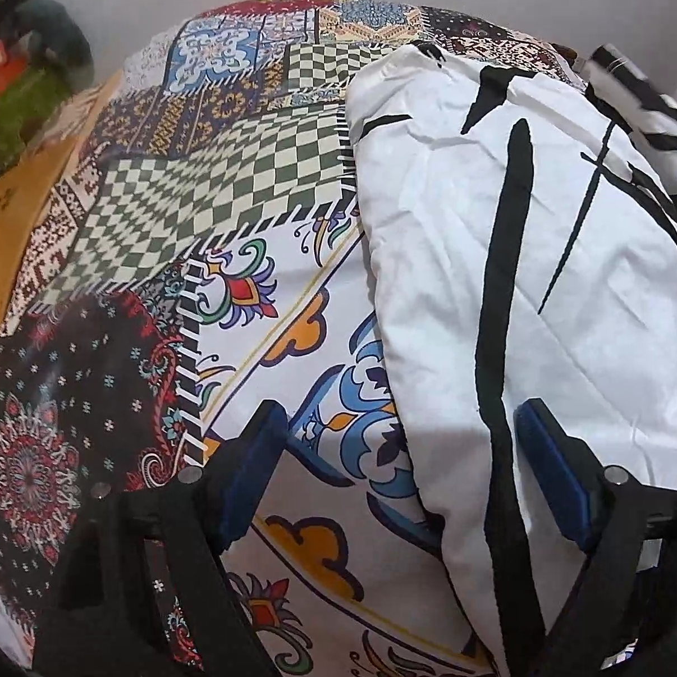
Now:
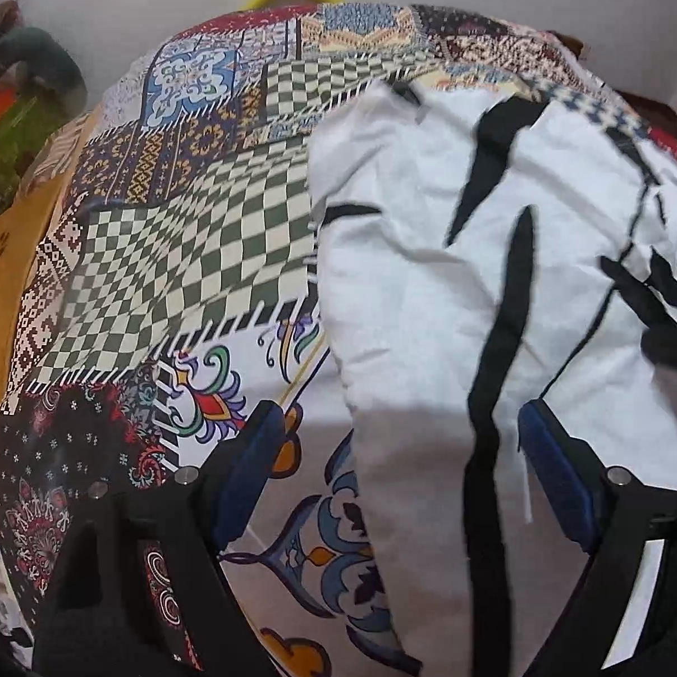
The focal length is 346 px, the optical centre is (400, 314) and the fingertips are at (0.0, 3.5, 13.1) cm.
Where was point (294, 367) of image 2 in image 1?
[327, 252]
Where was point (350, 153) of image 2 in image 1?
[383, 88]
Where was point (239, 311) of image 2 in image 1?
[277, 212]
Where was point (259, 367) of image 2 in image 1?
[293, 254]
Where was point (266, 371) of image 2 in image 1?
[300, 257]
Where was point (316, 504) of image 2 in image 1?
[339, 375]
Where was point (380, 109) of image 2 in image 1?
[408, 61]
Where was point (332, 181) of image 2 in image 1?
[368, 108]
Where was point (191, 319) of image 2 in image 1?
[224, 226]
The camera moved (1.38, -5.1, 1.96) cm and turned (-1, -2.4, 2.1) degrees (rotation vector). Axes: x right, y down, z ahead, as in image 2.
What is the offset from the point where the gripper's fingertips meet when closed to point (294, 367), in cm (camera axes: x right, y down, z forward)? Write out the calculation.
Match in image 1: (327, 252)
Lens distortion: small
Without the rotation = (327, 252) rotated by (1, 2.4, -2.1) degrees = (339, 249)
Disparity in y = 249 - 367 = -118 px
Pixels from centre = 249 - 314 = -65 px
Depth = (focal length * move down - pixels from centre * move ahead) / disparity = (346 * (-5.1) - (-65) * 1.96) / (-118) = (-1764.6 - (-127.4)) / (-118) = -1637.2 / (-118) = 13.9 cm
Right of the camera ≈ -4.4 cm
Down from the camera ≈ 2.2 cm
Offset = (right, down, depth) - fingertips = (-4.4, 2.2, 13.9) - (0.0, 3.5, 13.1) = (-4.4, -1.3, 0.8) cm
Would the fingertips close on that exact spot? maybe
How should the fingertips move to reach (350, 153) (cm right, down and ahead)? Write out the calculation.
Match in image 1: (383, 88)
Lens distortion: too large to triangulate
Depth by eye ≈ 11.5 cm
Right of the camera ≈ -1.8 cm
Down from the camera ≈ -5.9 cm
Offset = (right, down, depth) - fingertips = (-1.8, -5.9, 11.5) - (0.0, 3.5, 13.1) = (-1.8, -9.4, -1.6) cm
Would the fingertips close on that exact spot? no
